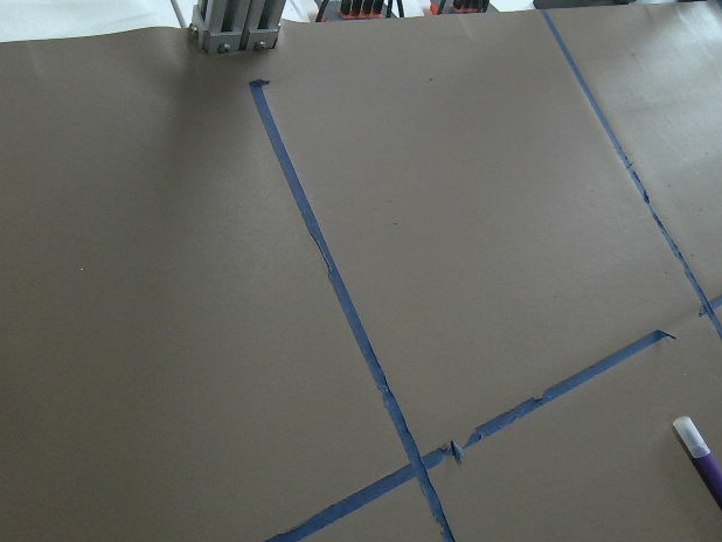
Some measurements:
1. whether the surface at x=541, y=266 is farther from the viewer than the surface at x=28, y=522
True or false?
True
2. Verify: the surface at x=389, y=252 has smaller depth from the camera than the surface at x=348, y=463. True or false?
False
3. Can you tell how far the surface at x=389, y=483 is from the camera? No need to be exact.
Approx. 39 centimeters
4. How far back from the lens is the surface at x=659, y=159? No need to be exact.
Approx. 65 centimeters
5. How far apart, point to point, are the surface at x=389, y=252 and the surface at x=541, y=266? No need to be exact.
Approx. 16 centimeters
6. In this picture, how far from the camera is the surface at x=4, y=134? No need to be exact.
Approx. 38 centimeters
